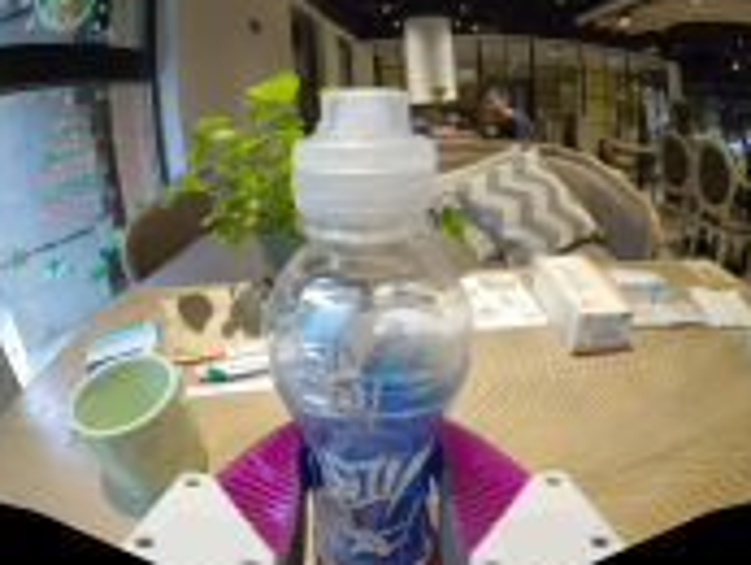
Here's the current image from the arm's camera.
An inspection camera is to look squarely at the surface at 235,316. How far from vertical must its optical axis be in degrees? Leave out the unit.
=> 26
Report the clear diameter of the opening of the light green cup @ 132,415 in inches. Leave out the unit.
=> 3.6
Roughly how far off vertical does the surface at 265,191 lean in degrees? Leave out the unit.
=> 28
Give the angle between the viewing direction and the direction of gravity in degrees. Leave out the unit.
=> 65
